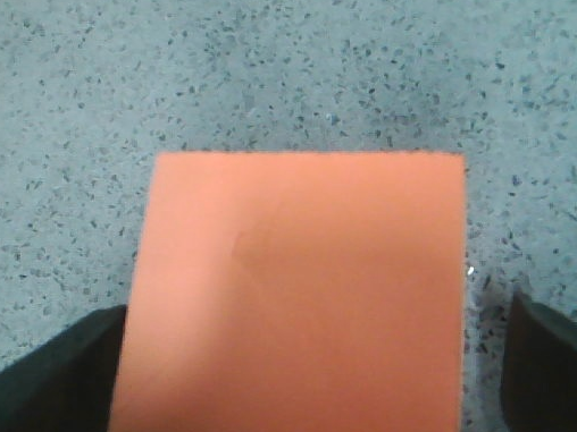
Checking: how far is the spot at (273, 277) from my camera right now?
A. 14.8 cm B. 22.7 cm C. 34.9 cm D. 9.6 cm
D.
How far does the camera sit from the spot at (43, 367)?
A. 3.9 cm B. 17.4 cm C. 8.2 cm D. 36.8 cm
C.
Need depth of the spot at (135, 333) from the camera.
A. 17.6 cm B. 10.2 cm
B.
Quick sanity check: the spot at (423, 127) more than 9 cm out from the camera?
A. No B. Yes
B.
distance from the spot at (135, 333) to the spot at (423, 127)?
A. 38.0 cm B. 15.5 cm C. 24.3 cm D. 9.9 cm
D.
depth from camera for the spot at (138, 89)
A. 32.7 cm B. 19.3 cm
B.
